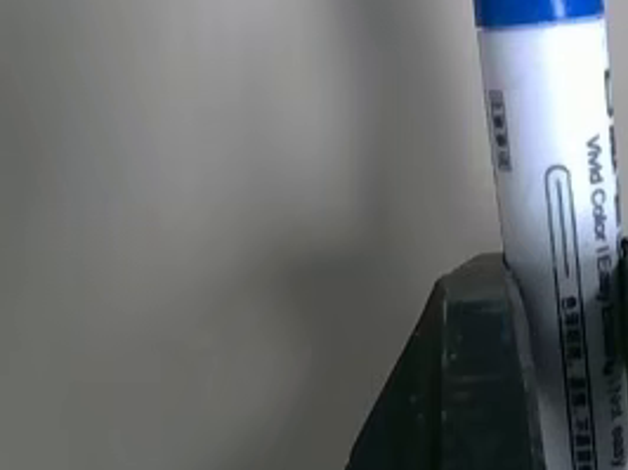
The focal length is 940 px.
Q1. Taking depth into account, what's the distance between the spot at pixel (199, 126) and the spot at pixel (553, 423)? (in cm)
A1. Around 6.7 centimeters

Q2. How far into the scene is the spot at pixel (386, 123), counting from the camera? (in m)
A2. Around 0.131 meters

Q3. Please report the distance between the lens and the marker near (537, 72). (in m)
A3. Around 0.087 meters

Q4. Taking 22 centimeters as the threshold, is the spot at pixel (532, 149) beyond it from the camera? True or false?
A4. False

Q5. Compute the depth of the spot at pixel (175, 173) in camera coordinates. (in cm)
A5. Around 13.5 centimeters

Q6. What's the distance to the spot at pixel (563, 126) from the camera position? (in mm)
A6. Around 88 millimeters

